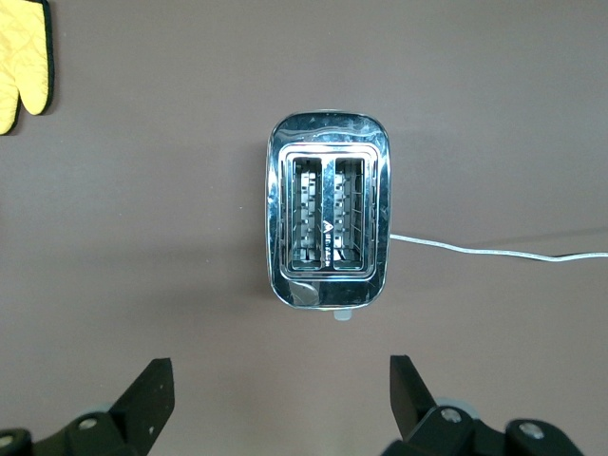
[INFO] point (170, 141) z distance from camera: 24.4 inches
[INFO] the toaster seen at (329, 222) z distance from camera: 17.9 inches
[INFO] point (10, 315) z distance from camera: 25.6 inches
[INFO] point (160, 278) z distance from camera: 25.4 inches
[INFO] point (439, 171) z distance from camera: 24.6 inches
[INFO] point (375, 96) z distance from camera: 24.1 inches
